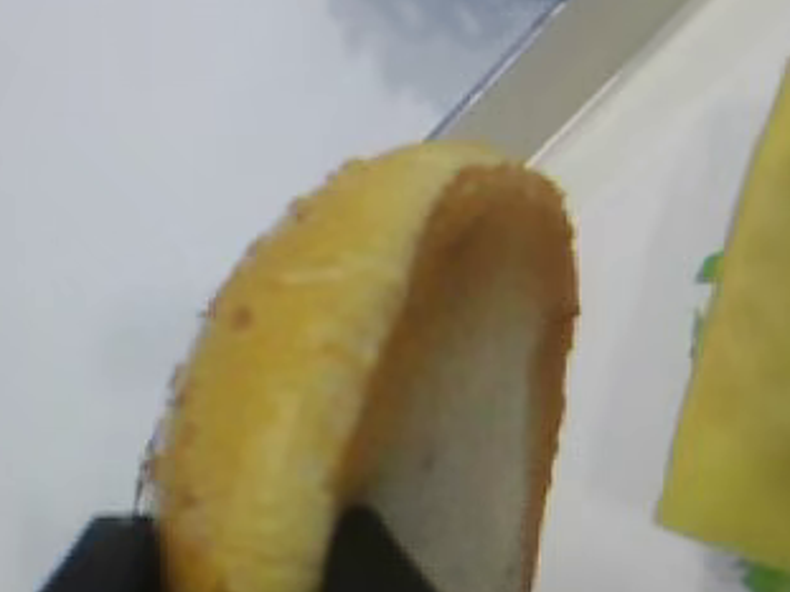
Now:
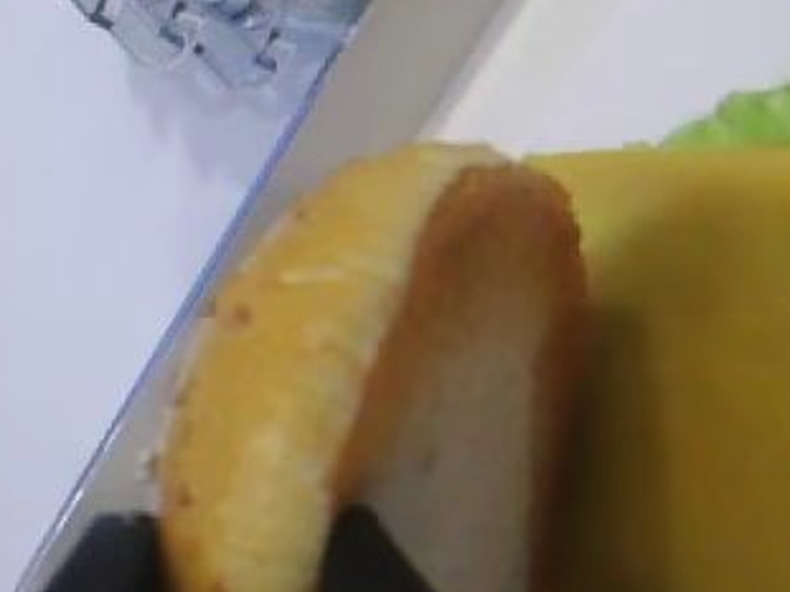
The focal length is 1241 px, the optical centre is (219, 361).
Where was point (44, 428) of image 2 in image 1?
[194, 304]
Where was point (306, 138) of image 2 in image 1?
[531, 56]
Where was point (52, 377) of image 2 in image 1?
[209, 261]
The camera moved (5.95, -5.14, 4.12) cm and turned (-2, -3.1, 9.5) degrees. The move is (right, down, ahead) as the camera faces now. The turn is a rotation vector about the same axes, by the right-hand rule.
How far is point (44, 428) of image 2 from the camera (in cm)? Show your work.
Match in image 1: (194, 304)
Lens distortion: small
With the camera's turn undone = (194, 304) rotated by (2, 3.1, -9.5) degrees = (248, 260)
Disparity in x = 248 - 44 = 204 px
Pixels from centre = 248 - 219 = 29 px
Depth = (focal length * move right - pixels from centre * move ahead) / disparity = (1241 * 5.95 - 29 * 4.12) / 204 = (7383.95 - 119.48) / 204 = 7264.47 / 204 = 35.6 cm
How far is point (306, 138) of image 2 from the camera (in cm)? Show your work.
Match in image 1: (531, 56)
Lens distortion: small
With the camera's turn undone = (531, 56) rotated by (2, 3.1, -9.5) degrees = (547, -49)
Disparity in x = 547 - 306 = 241 px
Pixels from centre = 547 - 219 = 328 px
Depth = (focal length * move right - pixels from centre * move ahead) / disparity = (1241 * 5.95 - 328 * 4.12) / 241 = (7383.95 - 1351.36) / 241 = 6032.59 / 241 = 25.0 cm
